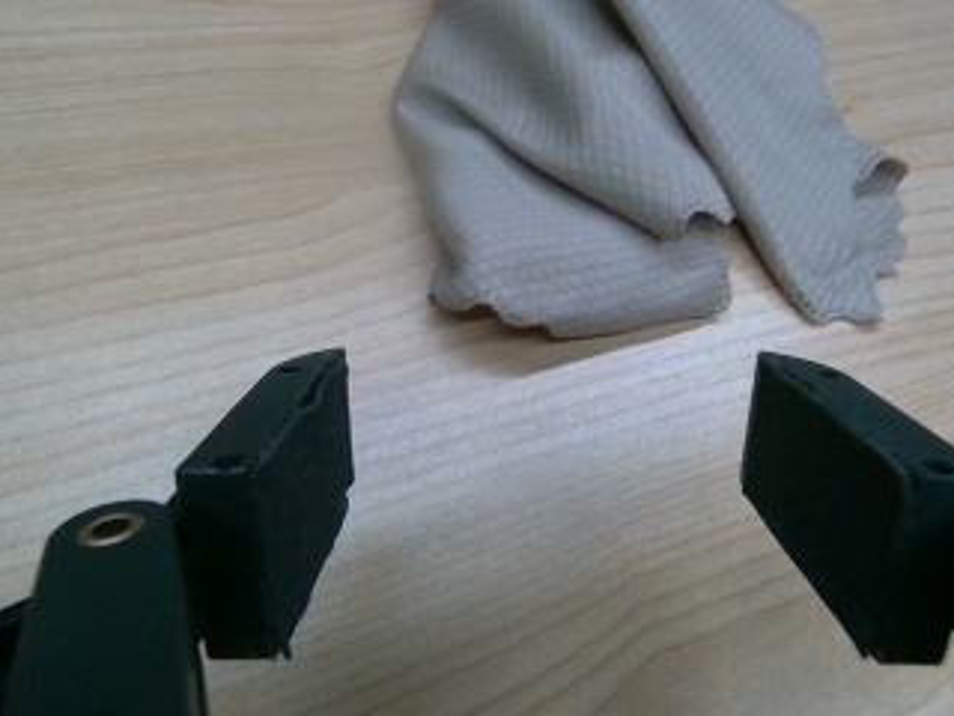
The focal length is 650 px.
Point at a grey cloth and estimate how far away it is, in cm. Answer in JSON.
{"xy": [618, 123], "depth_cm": 15.1}
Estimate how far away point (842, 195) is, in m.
0.17
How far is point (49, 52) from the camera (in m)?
0.18
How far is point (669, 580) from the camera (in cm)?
12.0
